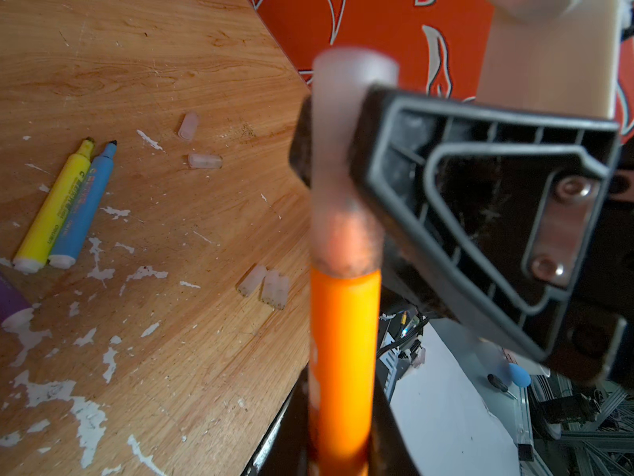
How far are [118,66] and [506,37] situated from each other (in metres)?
0.385

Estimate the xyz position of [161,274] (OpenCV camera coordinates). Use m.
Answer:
(-0.144, 0.031, 0.259)

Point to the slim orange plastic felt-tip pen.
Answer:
(342, 350)

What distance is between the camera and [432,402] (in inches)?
16.77

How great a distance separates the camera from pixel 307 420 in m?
0.074

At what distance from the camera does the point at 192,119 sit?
337mm

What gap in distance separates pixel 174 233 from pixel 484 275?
0.941 feet

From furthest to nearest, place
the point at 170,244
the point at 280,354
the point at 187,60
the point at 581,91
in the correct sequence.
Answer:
the point at 187,60, the point at 280,354, the point at 170,244, the point at 581,91

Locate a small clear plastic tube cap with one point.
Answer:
[340,103]

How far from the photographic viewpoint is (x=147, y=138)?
302mm

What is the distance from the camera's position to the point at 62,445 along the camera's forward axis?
186 mm

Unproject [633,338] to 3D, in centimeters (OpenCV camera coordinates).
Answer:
(8.4, 2.5, 6.7)

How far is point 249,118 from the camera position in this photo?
41.8 centimetres

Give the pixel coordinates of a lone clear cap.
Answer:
(188, 125)

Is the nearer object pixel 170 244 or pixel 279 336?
pixel 170 244

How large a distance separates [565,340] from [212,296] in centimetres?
27.3

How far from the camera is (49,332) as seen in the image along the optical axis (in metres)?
0.202

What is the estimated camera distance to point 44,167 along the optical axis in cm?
23.5

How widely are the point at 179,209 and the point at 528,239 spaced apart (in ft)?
0.994

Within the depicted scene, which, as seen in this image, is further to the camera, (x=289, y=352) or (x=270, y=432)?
(x=289, y=352)
